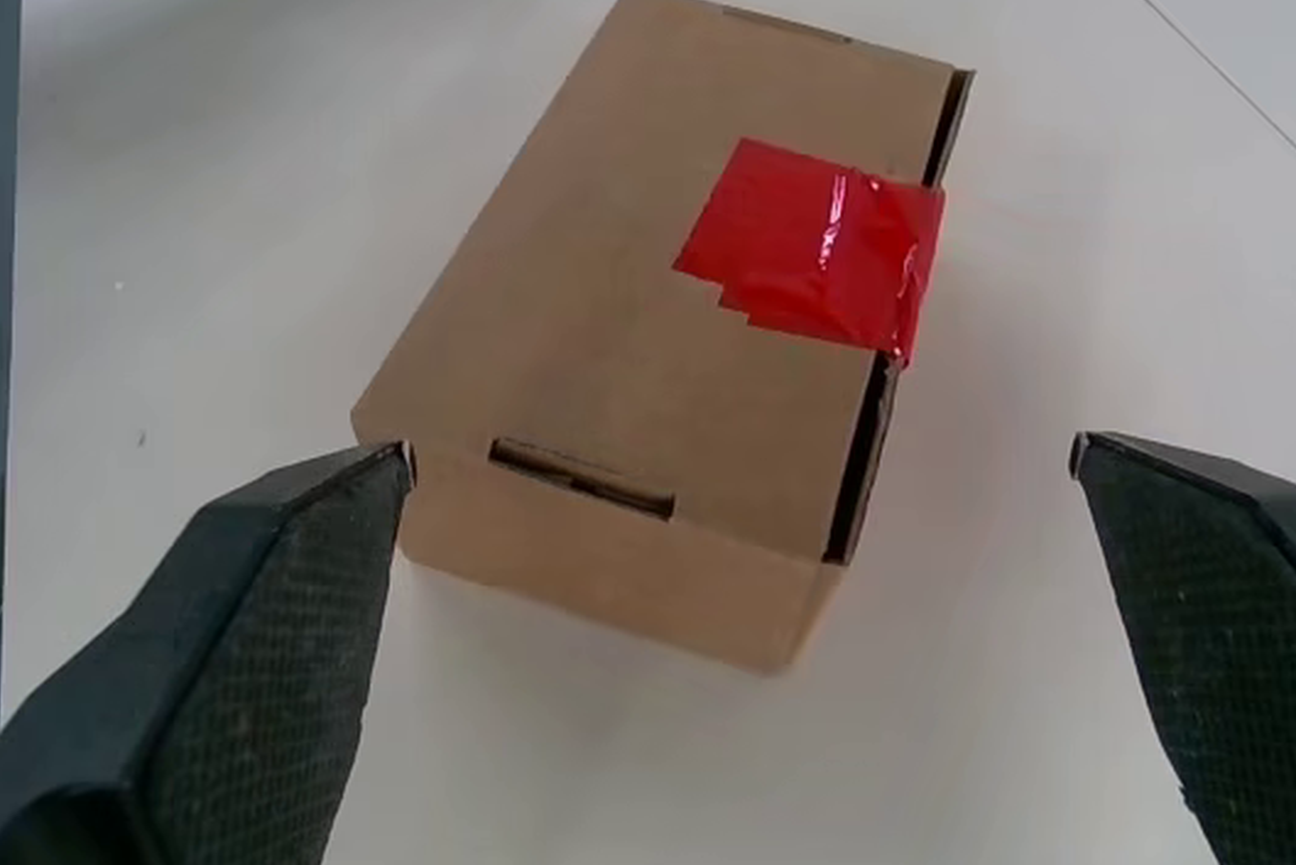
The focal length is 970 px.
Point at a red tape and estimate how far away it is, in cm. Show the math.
Pixel: (817, 248)
Edges: (699, 218), (926, 278)
Size in the image = sqrt((926 - 699)^2 + (278 - 218)^2) = 235 px
Actual size: about 5.0 cm
Depth = focal length * actual size / size in the image = 970 * 5.0 / 235 = 20.6 cm
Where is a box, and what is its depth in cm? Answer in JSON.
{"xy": [643, 461], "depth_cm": 17.3}
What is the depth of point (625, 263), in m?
0.202
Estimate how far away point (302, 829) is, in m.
0.074
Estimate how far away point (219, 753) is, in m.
0.061
